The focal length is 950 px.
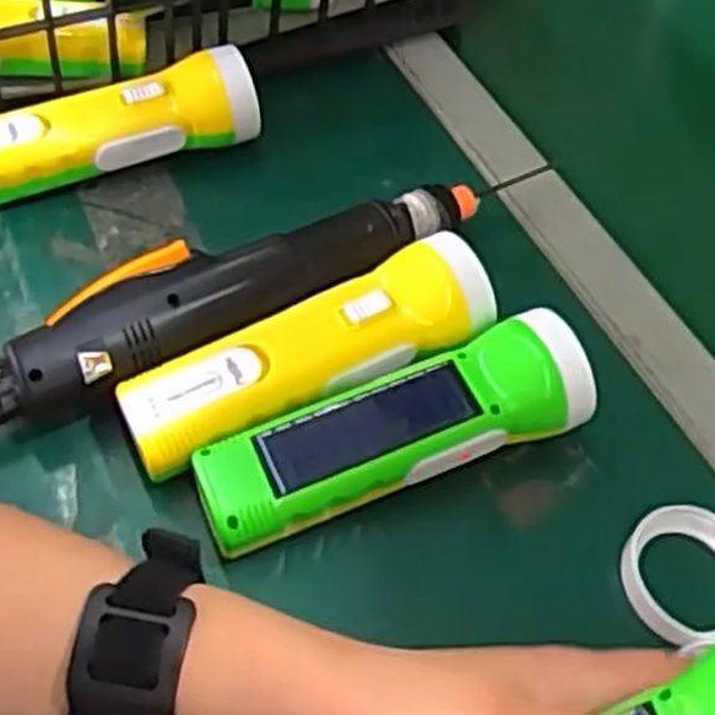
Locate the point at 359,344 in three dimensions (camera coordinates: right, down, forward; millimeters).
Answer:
(1, -7, 419)

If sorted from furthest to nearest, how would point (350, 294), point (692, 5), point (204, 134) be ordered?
1. point (692, 5)
2. point (204, 134)
3. point (350, 294)

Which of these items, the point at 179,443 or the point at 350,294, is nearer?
the point at 179,443

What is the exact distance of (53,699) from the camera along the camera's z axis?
326 mm

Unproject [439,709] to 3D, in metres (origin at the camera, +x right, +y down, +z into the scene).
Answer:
(0.024, 0.101, 0.298)

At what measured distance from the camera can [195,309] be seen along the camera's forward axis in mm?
420

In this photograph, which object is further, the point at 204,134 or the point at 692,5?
the point at 692,5

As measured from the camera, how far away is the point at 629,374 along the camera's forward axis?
48.1 cm

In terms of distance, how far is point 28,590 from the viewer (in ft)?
1.09

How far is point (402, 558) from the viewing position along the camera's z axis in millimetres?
413

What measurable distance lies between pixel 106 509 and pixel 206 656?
110mm

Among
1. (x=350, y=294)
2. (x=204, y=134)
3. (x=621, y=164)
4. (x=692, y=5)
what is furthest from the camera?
(x=621, y=164)

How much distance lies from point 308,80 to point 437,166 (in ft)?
0.33

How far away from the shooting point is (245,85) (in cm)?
50.0

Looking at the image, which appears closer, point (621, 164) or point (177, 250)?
point (177, 250)

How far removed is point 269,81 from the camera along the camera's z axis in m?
0.55

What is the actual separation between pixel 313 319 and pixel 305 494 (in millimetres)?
80

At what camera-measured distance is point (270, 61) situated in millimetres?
557

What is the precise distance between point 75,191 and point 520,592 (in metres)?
0.29

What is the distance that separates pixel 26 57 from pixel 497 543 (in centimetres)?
34.6

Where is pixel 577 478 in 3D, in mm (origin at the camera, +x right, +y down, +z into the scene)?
(98, 52, 440)

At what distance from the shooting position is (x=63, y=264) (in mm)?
467

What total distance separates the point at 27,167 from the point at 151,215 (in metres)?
0.07
